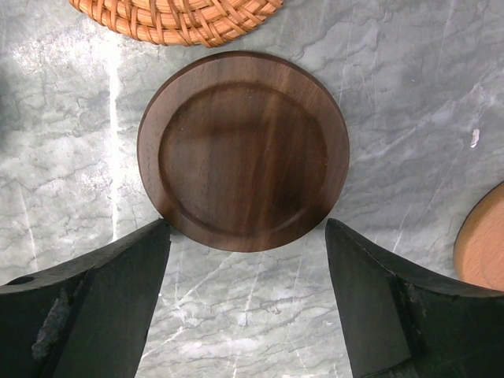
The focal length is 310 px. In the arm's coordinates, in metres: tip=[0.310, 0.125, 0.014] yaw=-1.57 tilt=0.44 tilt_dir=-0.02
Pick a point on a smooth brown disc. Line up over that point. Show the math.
Smooth brown disc: at (244, 137)
Where the gripper would land: (246, 225)
Error right in the picture: about 0.001 m
Error up in the picture: about 0.045 m
Picture right, in the arm's axes = (cos(yaw), sin(yaw)) = (cos(-1.57), sin(-1.57)) = (0.001, -1.000)
Picture up, in the arm's axes = (-sin(yaw), cos(yaw)) = (1.000, 0.001)
Move = error right * picture right + error up * picture up = 0.001 * (0.001, -1.000) + 0.045 * (1.000, 0.001) = (0.045, -0.001) m
New position = tip + move = (0.310, 0.125) + (0.045, -0.001) = (0.355, 0.124) m
Distance to move = sqrt(0.045^2 + (-0.001)^2) = 0.045 m
Already lined up (within 0.02 m)? 0.045 >= 0.02, so no
